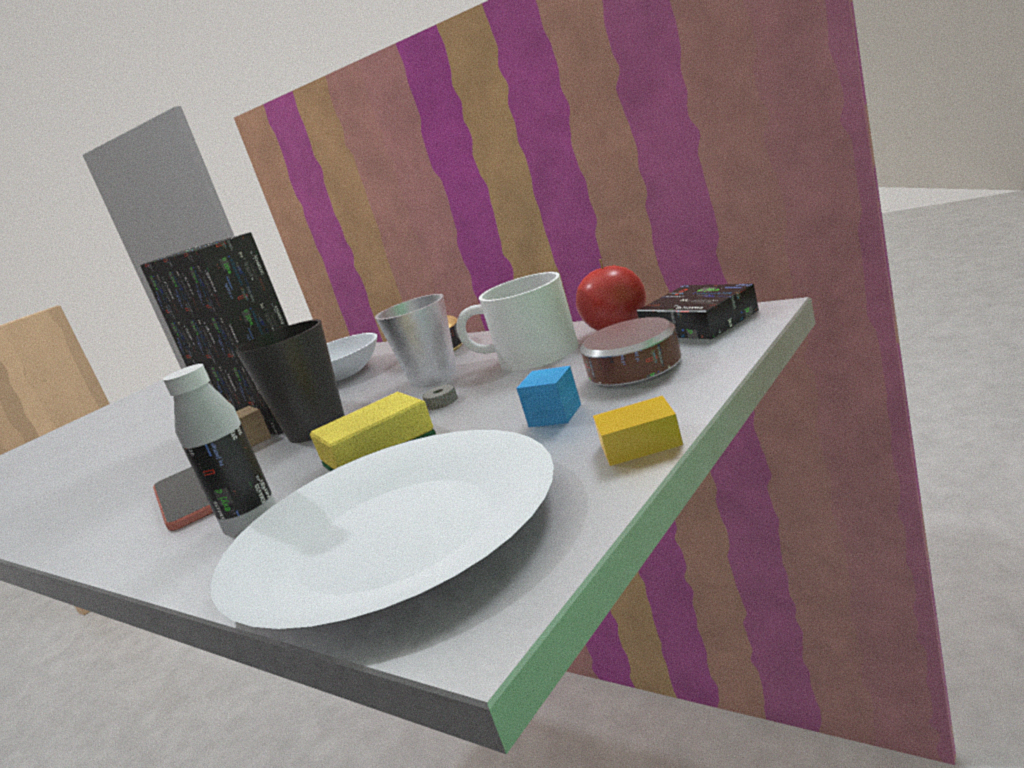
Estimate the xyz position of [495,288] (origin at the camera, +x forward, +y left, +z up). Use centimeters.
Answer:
(81.1, 1.8, 10.3)

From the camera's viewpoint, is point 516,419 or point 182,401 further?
point 516,419

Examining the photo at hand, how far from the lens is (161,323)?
153.79 inches

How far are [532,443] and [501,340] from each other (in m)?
0.25

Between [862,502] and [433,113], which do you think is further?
[433,113]

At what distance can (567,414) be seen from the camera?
60.3 cm

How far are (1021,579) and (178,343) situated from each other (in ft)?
5.25

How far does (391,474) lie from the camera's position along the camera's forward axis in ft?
1.92

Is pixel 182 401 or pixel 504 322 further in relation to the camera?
pixel 504 322

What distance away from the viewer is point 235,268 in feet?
2.52

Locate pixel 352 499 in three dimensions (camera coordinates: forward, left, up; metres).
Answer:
(0.568, 0.121, -0.087)

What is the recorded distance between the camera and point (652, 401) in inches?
20.93

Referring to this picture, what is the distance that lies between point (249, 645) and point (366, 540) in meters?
0.10

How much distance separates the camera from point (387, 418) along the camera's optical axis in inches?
25.16

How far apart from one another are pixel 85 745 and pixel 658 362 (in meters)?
1.98

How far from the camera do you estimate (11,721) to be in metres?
2.11

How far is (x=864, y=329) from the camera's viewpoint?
3.203 feet
